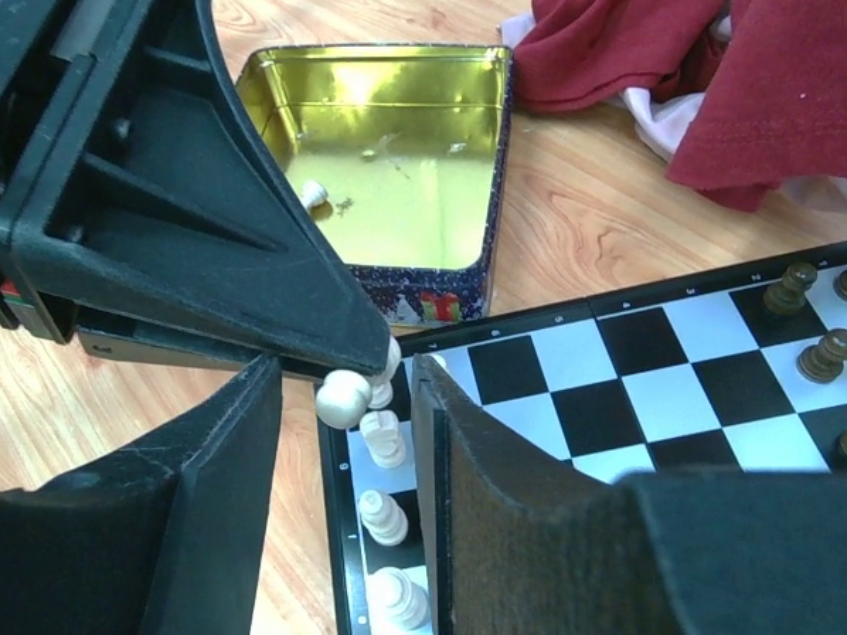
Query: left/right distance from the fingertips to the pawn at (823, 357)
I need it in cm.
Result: 19.6 centimeters right
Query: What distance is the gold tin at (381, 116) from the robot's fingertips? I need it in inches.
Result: 11.9 inches
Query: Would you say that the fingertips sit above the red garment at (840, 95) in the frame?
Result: no
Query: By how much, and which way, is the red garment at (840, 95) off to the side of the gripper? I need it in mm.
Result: 152 millimeters right
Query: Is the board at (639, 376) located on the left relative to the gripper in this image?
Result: no
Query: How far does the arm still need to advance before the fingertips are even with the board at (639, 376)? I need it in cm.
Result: 6.8 centimeters
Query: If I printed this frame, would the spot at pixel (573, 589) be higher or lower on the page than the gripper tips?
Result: lower
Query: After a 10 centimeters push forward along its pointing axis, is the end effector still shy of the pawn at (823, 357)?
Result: no
